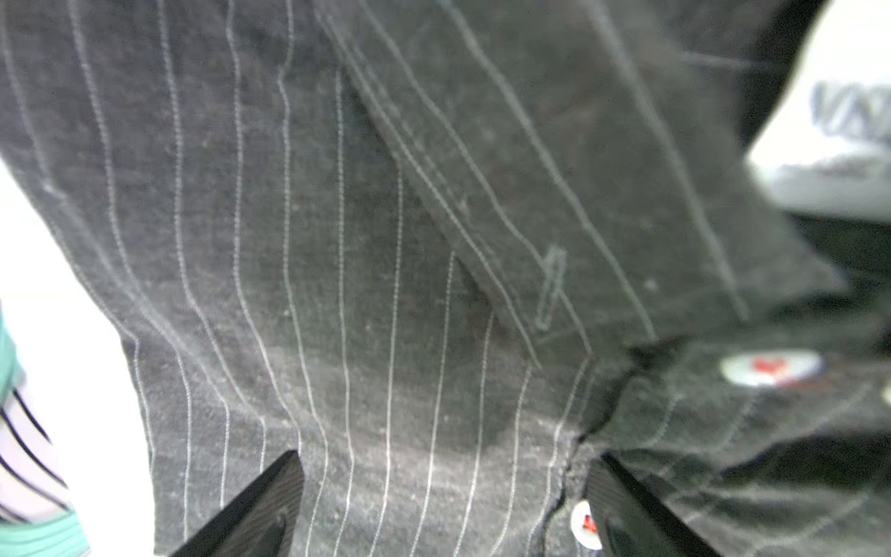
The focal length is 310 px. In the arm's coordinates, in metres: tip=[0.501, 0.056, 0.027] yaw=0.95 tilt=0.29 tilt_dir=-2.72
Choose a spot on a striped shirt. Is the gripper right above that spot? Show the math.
Striped shirt: at (385, 242)
Where the gripper would land: (448, 424)
Error right in the picture ≈ -0.019 m
Error up in the picture ≈ 0.060 m
Picture right, in the arm's axes = (cos(yaw), sin(yaw)) = (cos(0.95), sin(0.95)) = (0.582, 0.813)
Picture up, in the arm's axes = (-sin(yaw), cos(yaw)) = (-0.813, 0.582)
Move = error right × picture right + error up × picture up = -0.019 × (0.582, 0.813) + 0.060 × (-0.813, 0.582) = (-0.060, 0.019) m
Target = tip + move = (0.501, 0.056) + (-0.060, 0.019) = (0.441, 0.075) m
Length of the move = √((-0.060)² + 0.019²) = 0.063 m
Lined up (within 0.02 m)? 0.063 ≥ 0.02, so no
